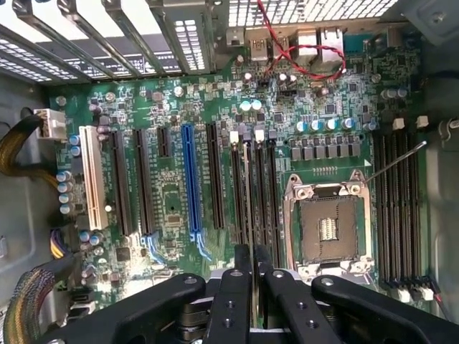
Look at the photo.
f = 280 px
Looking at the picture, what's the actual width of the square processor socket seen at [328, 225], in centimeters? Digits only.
5
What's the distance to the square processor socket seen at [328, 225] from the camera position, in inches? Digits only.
10
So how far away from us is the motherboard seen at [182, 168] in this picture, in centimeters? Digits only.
25
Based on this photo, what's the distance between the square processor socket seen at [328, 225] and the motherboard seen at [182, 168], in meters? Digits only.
0.14
